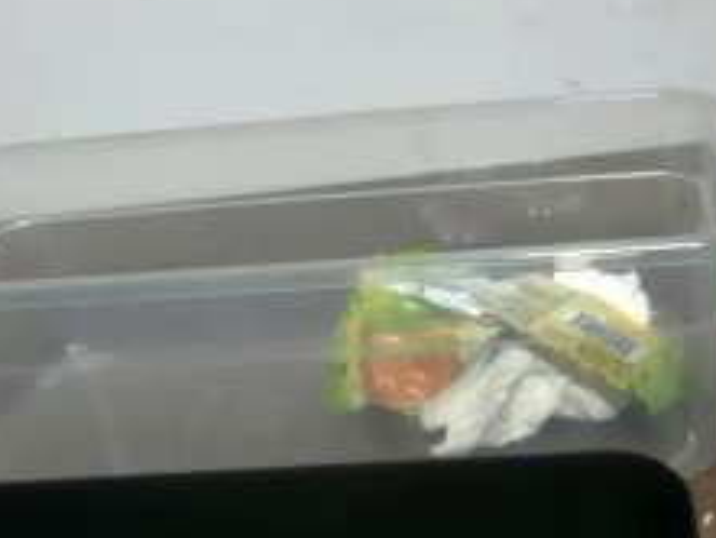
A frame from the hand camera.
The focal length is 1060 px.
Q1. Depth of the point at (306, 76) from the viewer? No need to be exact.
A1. 0.61 m.

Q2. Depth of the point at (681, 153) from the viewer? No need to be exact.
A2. 0.41 m.

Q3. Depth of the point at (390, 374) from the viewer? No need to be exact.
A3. 0.34 m.

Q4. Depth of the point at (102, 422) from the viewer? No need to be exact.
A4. 0.37 m.

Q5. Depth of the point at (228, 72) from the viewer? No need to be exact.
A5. 0.61 m.

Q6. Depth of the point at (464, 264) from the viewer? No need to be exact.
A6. 0.31 m.

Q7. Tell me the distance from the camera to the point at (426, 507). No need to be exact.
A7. 0.33 m.

